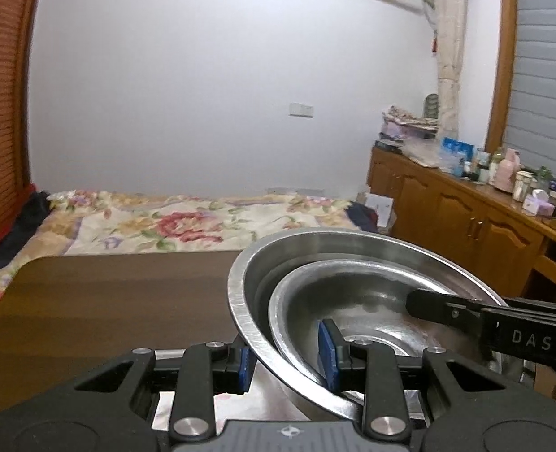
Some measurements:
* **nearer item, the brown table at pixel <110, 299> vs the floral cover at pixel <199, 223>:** The brown table
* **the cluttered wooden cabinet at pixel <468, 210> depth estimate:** 1.49 metres
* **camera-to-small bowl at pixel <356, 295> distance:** 0.21 metres
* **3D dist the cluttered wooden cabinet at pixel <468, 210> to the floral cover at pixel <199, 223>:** 1.29 metres
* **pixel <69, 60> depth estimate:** 1.67 metres
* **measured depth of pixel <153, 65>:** 1.86 metres
